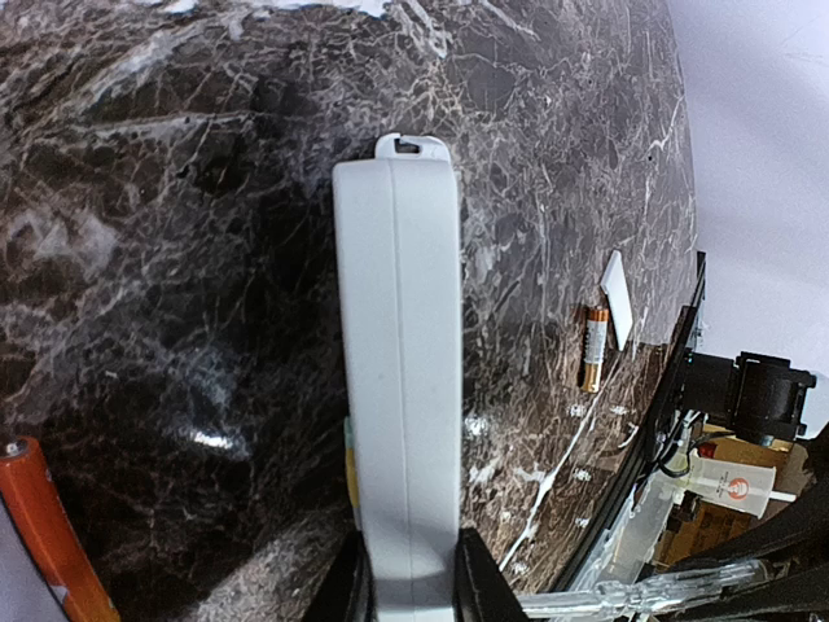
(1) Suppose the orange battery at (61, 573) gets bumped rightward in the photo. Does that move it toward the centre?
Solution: yes
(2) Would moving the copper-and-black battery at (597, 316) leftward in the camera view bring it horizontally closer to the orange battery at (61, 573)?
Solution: yes
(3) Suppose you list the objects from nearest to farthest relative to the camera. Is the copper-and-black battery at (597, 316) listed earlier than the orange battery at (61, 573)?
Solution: no
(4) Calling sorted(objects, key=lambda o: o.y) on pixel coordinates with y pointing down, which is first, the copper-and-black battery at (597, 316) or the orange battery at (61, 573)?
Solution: the copper-and-black battery
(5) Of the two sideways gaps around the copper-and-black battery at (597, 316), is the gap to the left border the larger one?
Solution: yes
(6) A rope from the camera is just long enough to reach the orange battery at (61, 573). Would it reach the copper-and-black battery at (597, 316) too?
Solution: no
